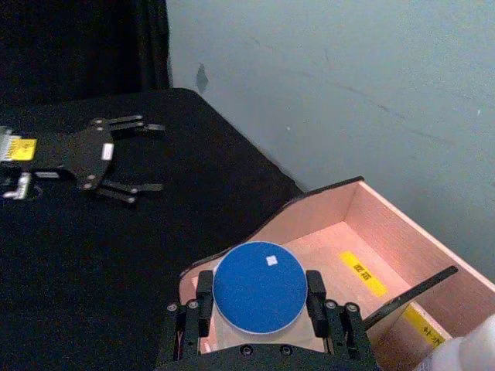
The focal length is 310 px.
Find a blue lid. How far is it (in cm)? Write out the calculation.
Pixel: (259, 287)
Edges: (213, 287), (307, 287)
Span in the image = 307 - 213 = 94 px
Physical span ≈ 4.7 cm
Depth = focal length × physical span / span in the image = 310 × 4.7 / 94 = 15.5 cm
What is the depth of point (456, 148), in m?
0.28
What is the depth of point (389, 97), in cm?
32.8
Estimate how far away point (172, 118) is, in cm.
66.1
